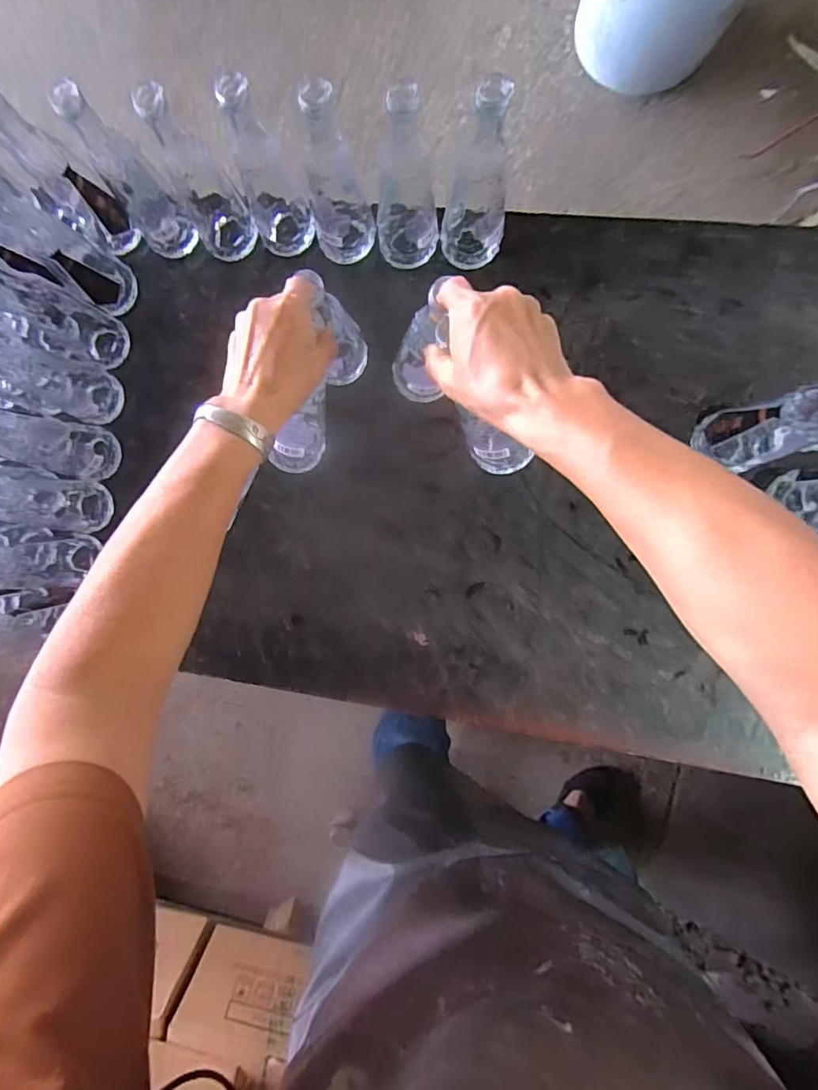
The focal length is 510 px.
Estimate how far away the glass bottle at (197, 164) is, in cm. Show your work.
Edges: (145, 83), (244, 259)
True size: about 21.3 cm
Size in the image = sqrt((244 - 145)^2 + (259 - 83)^2) = 202 px
Depth = focal length * true size / size in the image = 510 * 21.3 / 202 = 53.8 cm
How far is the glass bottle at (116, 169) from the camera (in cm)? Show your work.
Edges: (57, 84), (187, 256)
True size: about 23.0 cm
Size in the image = sqrt((187 - 57)^2 + (256 - 84)^2) = 216 px
Depth = focal length * true size / size in the image = 510 * 23.0 / 216 = 54.3 cm
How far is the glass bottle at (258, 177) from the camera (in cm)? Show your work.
Edges: (226, 74), (298, 256)
True size: about 20.2 cm
Size in the image = sqrt((298 - 226)^2 + (256 - 74)^2) = 196 px
Depth = focal length * true size / size in the image = 510 * 20.2 / 196 = 52.6 cm
